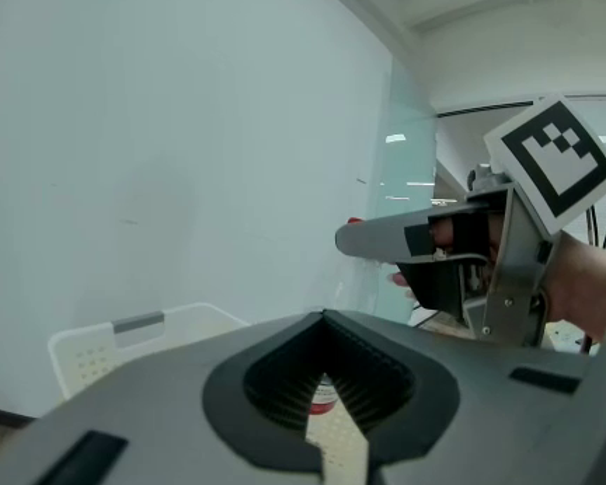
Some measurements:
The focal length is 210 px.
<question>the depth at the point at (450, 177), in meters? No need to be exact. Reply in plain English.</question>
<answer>Seen from the camera, the point at (450, 177) lies at a depth of 2.75 m.</answer>
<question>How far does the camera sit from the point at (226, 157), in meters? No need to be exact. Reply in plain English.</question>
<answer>Seen from the camera, the point at (226, 157) lies at a depth of 0.72 m.</answer>
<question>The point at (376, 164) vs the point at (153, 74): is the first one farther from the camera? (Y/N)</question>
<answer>Y</answer>
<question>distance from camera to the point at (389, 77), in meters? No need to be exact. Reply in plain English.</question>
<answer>The distance between the lens and the point at (389, 77) is 1.16 m.</answer>
